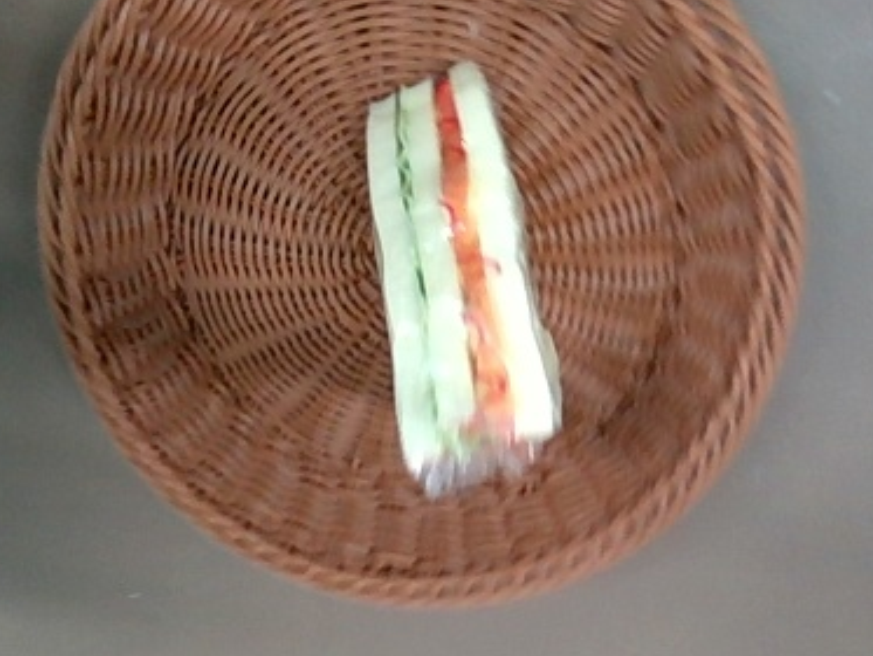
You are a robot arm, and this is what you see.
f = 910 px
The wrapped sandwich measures 5.0 centimetres across.
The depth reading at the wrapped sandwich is 29.7 centimetres.
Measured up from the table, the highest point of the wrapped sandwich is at 13.0 centimetres.
